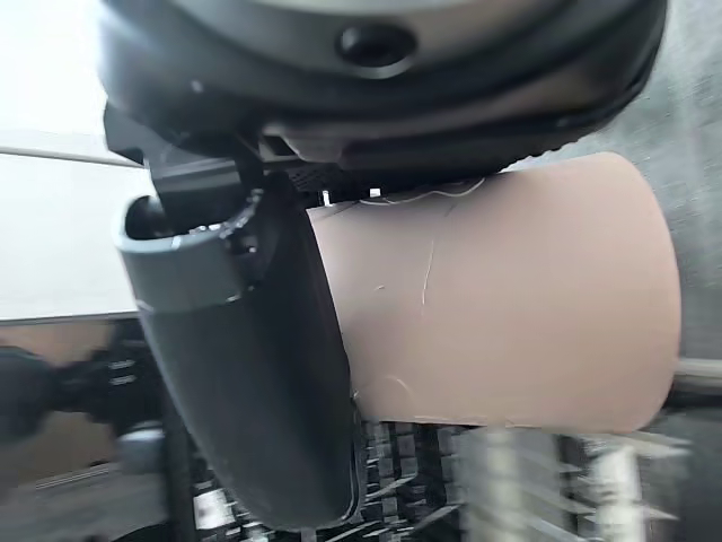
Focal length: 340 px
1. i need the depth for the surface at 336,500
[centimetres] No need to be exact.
8 cm.
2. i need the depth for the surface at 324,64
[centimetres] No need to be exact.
4 cm.
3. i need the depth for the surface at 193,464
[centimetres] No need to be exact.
22 cm.
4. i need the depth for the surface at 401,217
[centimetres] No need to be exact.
8 cm.
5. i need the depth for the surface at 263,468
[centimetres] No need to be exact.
7 cm.
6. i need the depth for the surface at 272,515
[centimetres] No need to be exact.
7 cm.
